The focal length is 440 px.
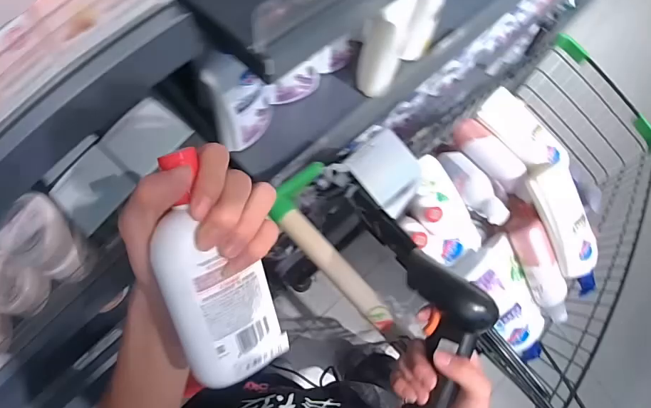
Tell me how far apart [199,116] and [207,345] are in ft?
1.681

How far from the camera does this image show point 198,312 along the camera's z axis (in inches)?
9.54

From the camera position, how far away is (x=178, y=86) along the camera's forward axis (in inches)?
26.54

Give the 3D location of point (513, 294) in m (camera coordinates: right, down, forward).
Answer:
(0.322, 0.147, 0.685)

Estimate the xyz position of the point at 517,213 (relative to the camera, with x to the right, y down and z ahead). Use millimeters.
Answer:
(375, 14, 794)

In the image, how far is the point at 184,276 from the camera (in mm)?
238

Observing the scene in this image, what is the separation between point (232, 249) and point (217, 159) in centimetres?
5.4

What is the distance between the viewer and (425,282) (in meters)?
0.374

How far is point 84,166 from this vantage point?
37.6 centimetres

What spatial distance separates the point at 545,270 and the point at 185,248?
0.682 metres

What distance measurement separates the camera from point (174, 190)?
228mm

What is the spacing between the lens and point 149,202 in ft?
0.752

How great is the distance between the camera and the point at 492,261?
2.238ft

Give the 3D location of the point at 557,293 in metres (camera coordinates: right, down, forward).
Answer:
(0.434, 0.155, 0.715)

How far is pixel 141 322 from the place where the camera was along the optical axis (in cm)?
28.2

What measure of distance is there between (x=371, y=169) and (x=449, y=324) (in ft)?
0.713
